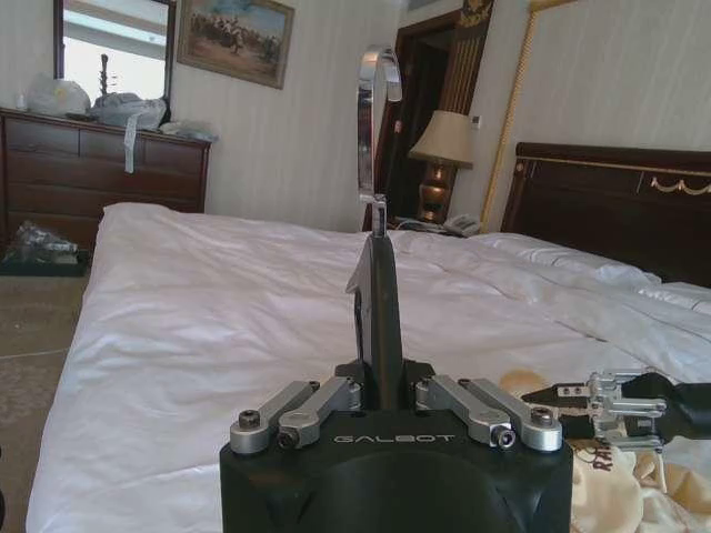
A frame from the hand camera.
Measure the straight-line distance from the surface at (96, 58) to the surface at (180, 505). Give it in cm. Roughly 344.3 cm.
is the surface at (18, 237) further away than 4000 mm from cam No.
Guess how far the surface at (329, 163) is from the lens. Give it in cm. Roughly 396.1 cm.
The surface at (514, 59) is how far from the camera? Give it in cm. Roughly 269.6 cm.
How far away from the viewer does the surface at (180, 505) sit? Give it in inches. Roughly 14.1 in.
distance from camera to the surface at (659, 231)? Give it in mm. Roughly 1910 mm.
